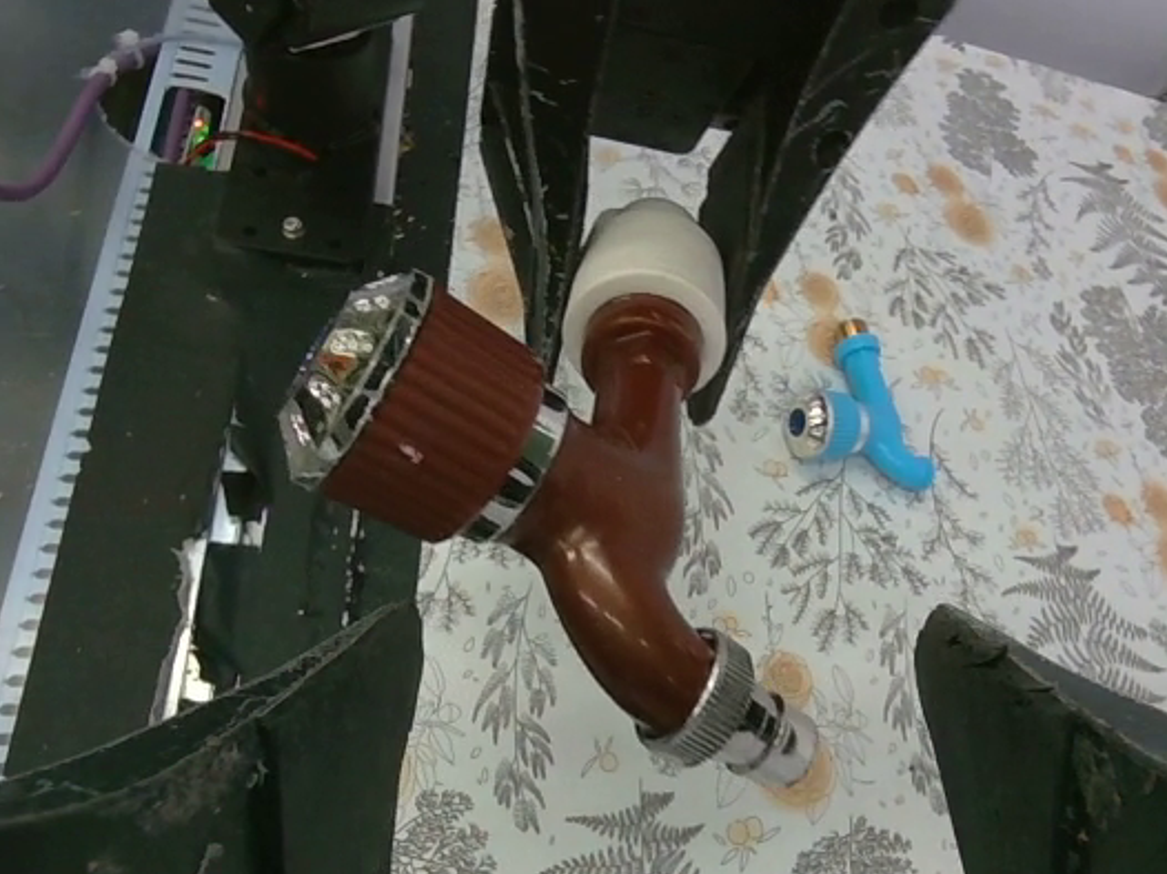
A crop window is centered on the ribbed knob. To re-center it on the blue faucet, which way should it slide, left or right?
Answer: right
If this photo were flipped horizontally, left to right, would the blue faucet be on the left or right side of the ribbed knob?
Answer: left
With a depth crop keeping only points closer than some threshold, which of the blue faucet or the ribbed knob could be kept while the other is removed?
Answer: the ribbed knob
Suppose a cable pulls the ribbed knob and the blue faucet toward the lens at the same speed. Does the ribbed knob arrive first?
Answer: yes
